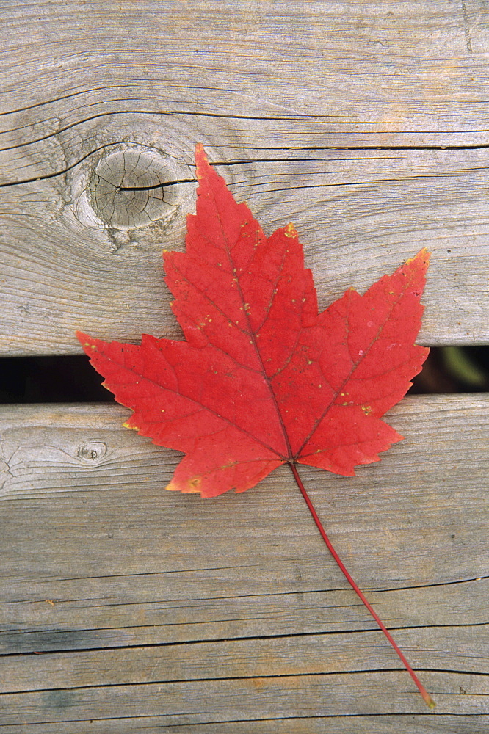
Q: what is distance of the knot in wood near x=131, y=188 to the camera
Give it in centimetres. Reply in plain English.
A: Maybe 14.0cm.
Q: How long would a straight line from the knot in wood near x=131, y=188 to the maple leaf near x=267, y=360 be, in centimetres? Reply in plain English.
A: My estimate is 5.6cm.
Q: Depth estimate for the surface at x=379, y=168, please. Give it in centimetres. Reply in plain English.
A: Its depth is about 14.6cm.
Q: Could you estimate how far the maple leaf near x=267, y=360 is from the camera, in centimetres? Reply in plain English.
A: Maybe 12.9cm.
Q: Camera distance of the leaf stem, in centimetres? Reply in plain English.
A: The leaf stem sits about 13.5cm away.
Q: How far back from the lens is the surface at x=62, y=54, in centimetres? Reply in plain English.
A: It's about 14.4cm away.
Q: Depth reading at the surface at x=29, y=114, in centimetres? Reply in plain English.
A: Its depth is about 14.4cm.
